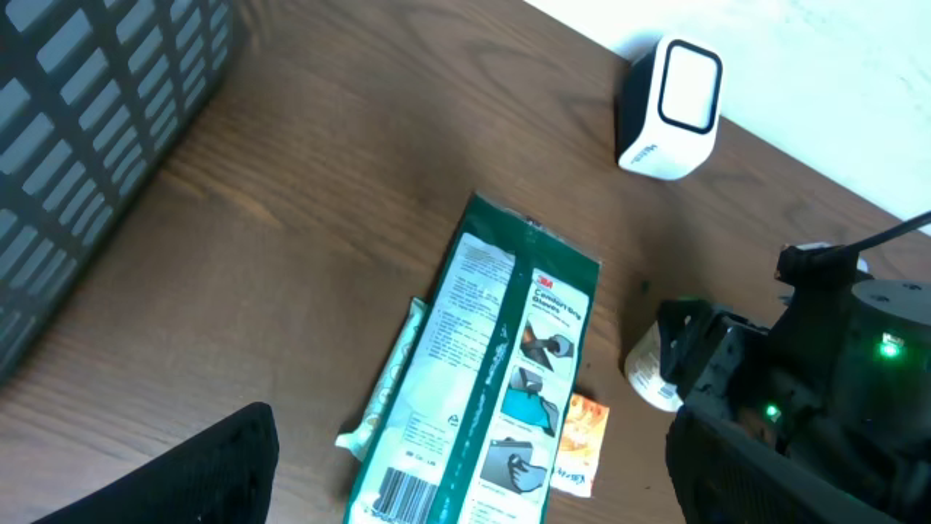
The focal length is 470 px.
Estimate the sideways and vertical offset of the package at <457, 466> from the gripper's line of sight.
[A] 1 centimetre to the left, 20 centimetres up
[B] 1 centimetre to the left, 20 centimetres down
B

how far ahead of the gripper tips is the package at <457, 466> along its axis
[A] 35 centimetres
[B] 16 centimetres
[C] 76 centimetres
B

